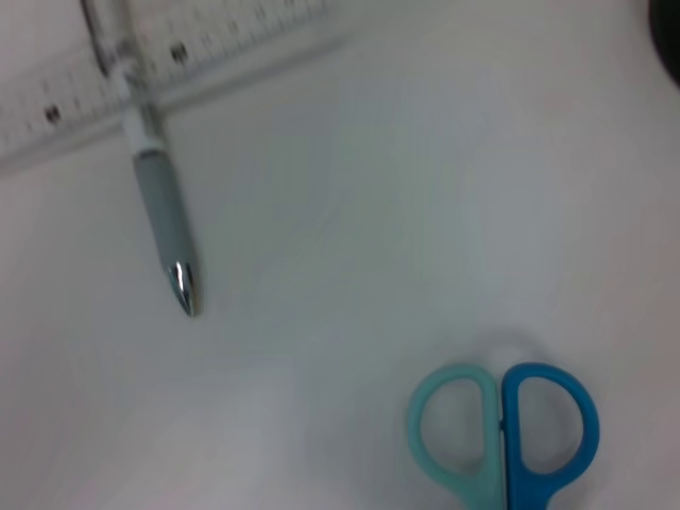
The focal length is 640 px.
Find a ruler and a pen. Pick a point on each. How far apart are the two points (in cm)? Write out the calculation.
Ruler: at (62, 96), depth ≈ 23.3 cm
Pen: at (114, 45), depth ≈ 22.5 cm
Gap in the image plane ≈ 2.7 cm
Depth gap = 23.3 − 22.5 = 0.8 cm
Distance = √(gap in the image plane² + depth gap²) = √(2.7² + 0.8²) = 2.8 cm
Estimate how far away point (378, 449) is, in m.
0.200
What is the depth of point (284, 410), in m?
0.206
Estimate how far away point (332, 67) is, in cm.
22.4
